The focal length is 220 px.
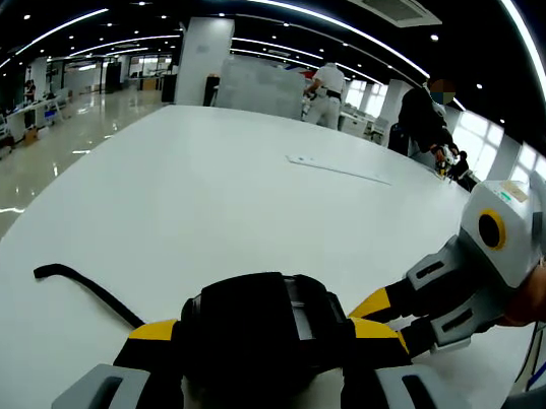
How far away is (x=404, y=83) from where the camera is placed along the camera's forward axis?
14.499 feet

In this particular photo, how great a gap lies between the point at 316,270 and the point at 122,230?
216 millimetres

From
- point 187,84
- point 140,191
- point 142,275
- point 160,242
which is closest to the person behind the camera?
point 142,275

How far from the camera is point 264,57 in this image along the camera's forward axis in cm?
539.0

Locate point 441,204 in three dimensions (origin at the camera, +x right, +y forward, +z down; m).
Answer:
(0.573, 0.568, -0.015)

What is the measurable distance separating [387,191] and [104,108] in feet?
17.708

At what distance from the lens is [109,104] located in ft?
11.709

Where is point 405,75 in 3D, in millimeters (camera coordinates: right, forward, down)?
(3409, 4082, -3466)

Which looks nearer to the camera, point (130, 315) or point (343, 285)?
point (130, 315)

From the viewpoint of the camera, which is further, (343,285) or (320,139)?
(320,139)

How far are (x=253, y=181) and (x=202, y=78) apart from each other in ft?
15.210

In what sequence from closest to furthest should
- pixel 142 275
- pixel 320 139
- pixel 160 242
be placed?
pixel 142 275 < pixel 160 242 < pixel 320 139

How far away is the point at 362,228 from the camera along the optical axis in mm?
304

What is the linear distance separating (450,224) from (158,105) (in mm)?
5249

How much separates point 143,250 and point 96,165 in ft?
0.843

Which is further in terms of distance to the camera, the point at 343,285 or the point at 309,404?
the point at 343,285

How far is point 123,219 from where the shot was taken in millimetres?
207

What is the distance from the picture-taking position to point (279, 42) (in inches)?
189.09

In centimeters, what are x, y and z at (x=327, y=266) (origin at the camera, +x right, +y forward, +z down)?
(6.0, 22.2, 6.7)

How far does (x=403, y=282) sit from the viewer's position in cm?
14.9

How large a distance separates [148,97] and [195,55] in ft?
5.361

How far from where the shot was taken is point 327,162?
1.745 ft

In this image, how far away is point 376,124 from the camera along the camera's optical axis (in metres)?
4.332
